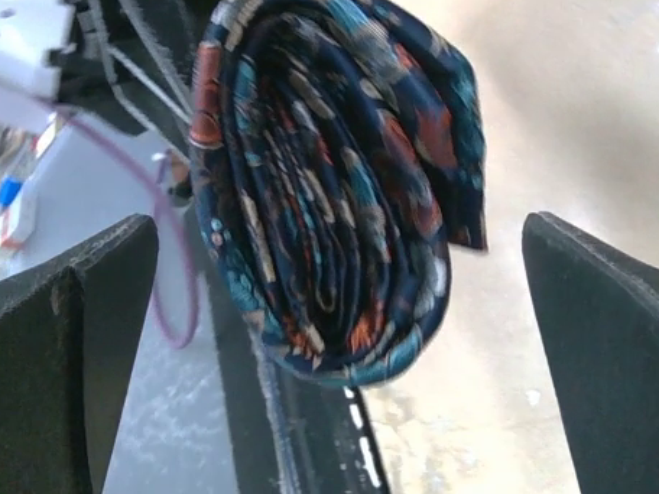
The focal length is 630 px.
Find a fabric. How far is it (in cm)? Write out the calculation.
Pixel: (336, 130)
Endpoints: (193, 177), (483, 173)
Apparent span = √((483 − 193)² + (177 − 173)²) = 290 px
Physical span ≈ 7.5 cm
Depth = focal length × physical span ÷ apparent span = 630 × 7.5 ÷ 290 = 16.3 cm
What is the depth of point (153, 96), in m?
0.223
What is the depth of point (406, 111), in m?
0.165
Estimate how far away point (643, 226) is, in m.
0.263
